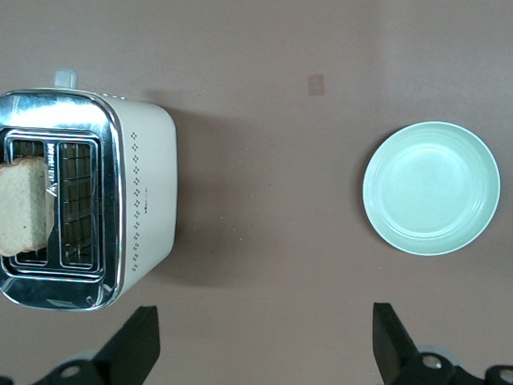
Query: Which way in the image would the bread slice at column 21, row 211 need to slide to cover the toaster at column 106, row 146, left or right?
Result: right
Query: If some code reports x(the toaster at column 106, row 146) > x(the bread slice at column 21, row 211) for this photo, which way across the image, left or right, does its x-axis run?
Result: right
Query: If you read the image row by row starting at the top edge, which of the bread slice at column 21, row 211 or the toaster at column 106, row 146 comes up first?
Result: the toaster
